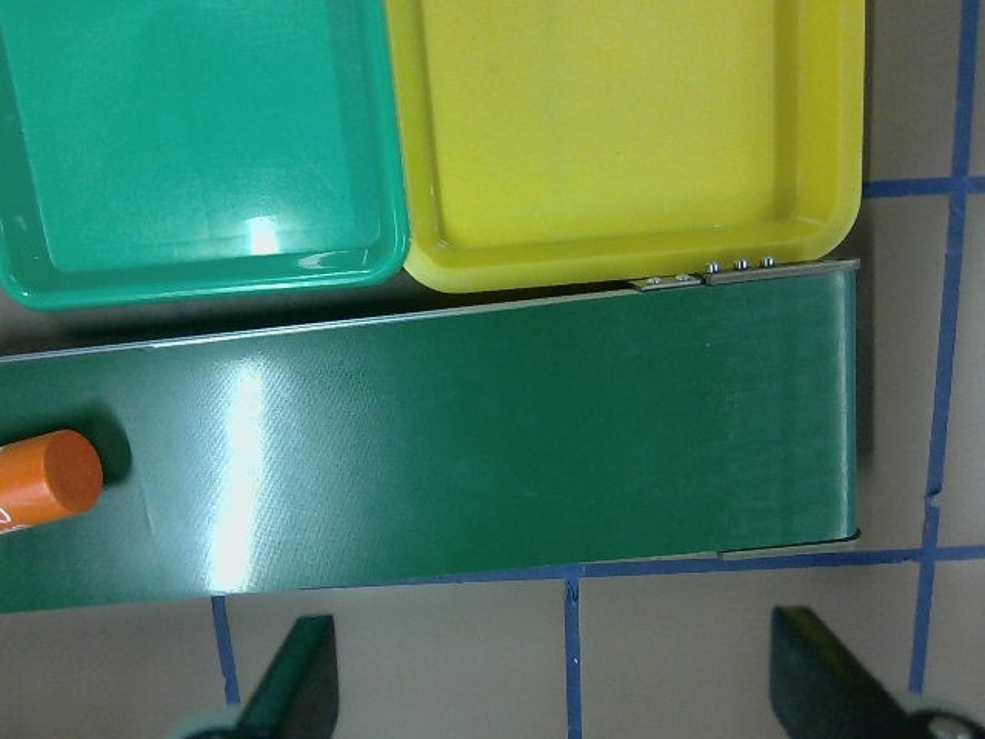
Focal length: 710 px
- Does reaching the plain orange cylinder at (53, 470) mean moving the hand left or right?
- Left
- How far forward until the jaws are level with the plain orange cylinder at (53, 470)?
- 8in
